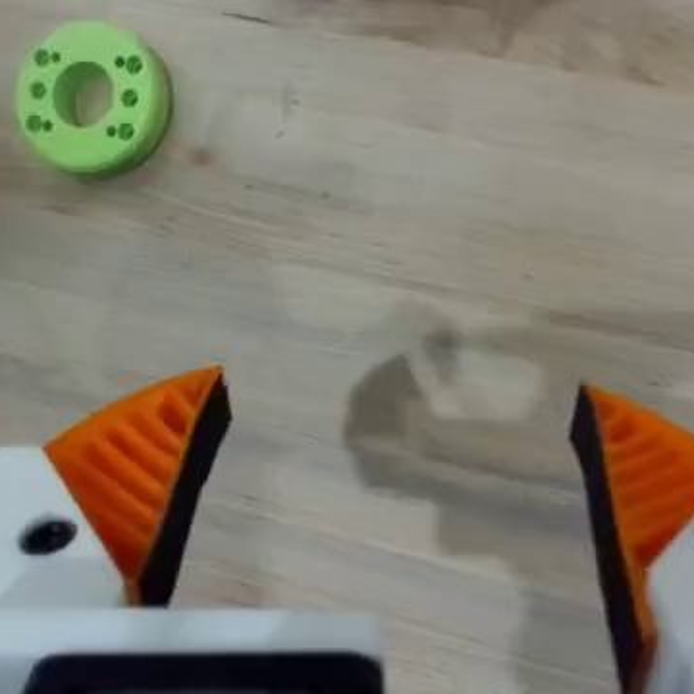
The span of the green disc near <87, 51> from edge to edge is 9.0cm.
